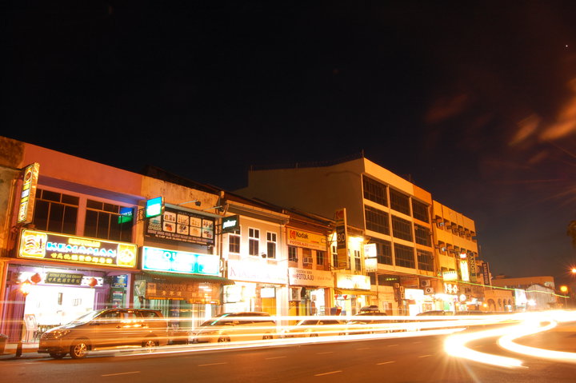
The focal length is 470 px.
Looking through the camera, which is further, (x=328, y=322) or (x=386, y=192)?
(x=386, y=192)

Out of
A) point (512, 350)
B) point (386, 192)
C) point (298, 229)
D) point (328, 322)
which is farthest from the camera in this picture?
point (386, 192)

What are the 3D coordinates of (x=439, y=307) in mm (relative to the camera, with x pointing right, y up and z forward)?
(18454, -14121, 57094)

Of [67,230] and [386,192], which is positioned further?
[386,192]

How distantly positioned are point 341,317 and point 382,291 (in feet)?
69.5

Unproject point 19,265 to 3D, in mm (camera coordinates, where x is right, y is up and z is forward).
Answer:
(-11365, -3116, 19859)

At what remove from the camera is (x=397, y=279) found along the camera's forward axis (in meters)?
50.5

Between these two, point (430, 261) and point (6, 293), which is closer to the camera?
point (6, 293)

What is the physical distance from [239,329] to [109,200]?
30.1 feet

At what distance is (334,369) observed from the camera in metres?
11.9

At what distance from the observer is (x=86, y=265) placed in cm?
2094

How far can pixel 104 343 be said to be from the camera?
54.1ft

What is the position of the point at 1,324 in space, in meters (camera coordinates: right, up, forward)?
(-11.46, -5.30, 18.73)

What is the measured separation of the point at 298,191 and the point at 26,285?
30919mm

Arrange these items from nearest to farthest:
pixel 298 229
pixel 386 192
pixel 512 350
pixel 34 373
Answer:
1. pixel 34 373
2. pixel 512 350
3. pixel 298 229
4. pixel 386 192

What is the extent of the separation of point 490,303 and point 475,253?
884 cm

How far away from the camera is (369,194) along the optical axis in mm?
46438

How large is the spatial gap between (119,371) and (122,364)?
1.93 meters

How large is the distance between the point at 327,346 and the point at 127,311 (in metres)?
8.70

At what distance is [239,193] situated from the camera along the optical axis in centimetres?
4919

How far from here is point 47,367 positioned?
12305 mm

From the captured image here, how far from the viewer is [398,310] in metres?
48.2

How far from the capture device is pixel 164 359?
1440 cm
